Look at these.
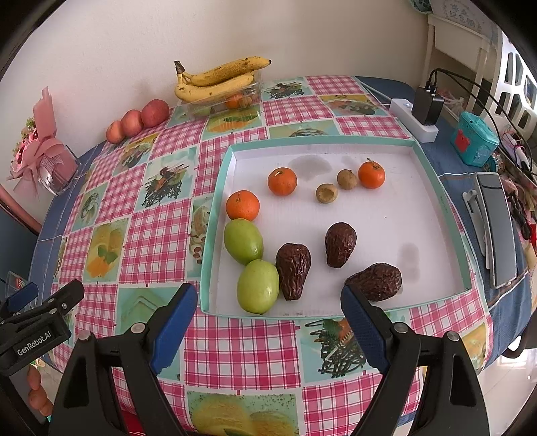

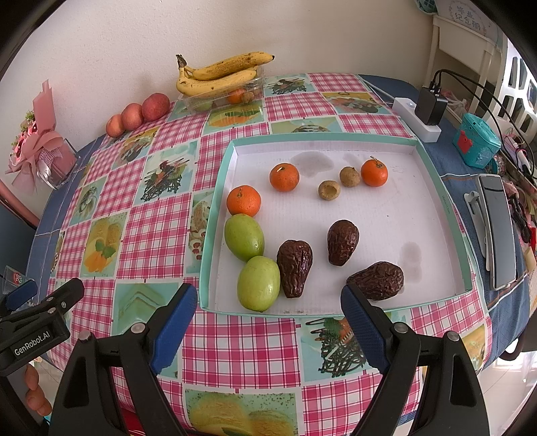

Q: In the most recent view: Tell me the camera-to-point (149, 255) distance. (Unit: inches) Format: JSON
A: {"result_in": 9.7}
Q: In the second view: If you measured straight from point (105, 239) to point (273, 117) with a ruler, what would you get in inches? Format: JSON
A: {"result_in": 14.5}
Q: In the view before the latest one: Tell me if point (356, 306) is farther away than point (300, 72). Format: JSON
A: {"result": false}
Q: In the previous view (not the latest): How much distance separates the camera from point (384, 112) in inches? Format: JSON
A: {"result_in": 12.2}
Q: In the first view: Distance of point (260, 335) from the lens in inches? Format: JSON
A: {"result_in": 7.5}
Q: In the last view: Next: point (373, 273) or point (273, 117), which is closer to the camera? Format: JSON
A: {"result": "point (373, 273)"}
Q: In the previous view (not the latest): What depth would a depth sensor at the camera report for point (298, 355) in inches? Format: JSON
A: {"result_in": 6.8}
